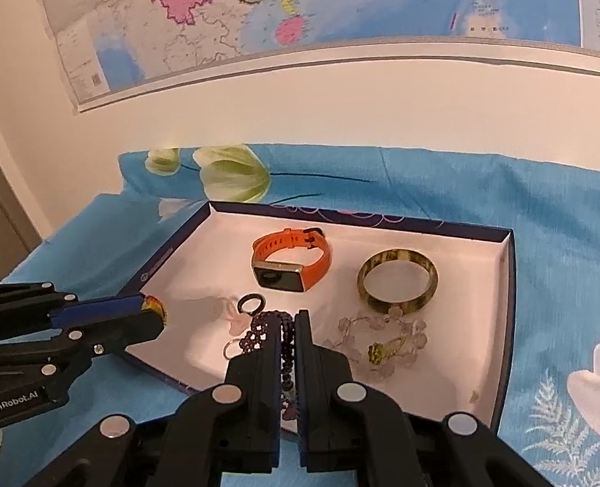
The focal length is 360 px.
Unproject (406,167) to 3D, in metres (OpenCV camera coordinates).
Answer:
(0.105, -0.074, 0.335)

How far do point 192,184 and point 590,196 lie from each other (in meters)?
0.498

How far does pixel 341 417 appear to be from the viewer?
76 mm

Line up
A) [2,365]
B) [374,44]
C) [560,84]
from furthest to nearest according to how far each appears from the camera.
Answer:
[374,44]
[560,84]
[2,365]

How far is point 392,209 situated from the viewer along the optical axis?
355 mm

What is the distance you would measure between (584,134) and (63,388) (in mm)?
411

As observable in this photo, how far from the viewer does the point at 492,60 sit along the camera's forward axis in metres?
0.247

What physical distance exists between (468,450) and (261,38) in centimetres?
38.7

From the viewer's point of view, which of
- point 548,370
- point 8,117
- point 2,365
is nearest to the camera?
point 2,365

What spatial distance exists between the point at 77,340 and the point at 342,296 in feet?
0.619

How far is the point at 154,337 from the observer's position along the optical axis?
0.584ft

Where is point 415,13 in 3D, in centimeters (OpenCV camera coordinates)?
(10.2, -19.9, 25.2)

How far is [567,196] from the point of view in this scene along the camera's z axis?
0.260m

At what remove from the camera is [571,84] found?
21.9cm

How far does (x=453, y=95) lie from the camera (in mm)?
286

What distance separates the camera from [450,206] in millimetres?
323

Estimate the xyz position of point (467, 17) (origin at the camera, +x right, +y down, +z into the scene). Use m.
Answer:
(0.143, -0.188, 0.232)

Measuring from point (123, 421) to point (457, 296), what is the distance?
23.6cm

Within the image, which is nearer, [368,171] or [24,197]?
[368,171]

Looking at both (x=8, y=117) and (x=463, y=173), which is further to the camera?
(x=8, y=117)

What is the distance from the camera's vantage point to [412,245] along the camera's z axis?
0.284 meters

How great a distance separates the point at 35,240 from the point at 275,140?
1.254 metres
